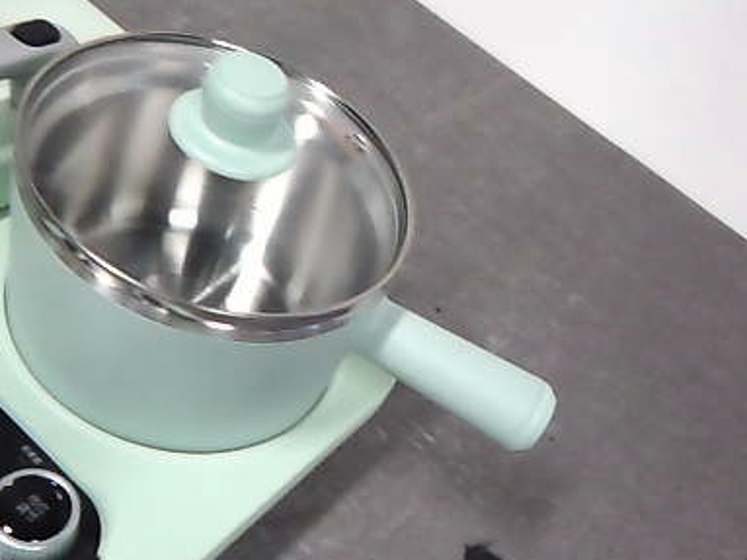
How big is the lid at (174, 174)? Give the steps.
Actual span ≈ 15.6 cm
Endpoints: (20, 110), (397, 267)
Apparent span = √((397 - 20)² + (267 - 110)²) = 408 px
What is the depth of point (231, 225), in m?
0.38
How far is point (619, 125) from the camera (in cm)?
71.5
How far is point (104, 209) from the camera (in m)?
0.38
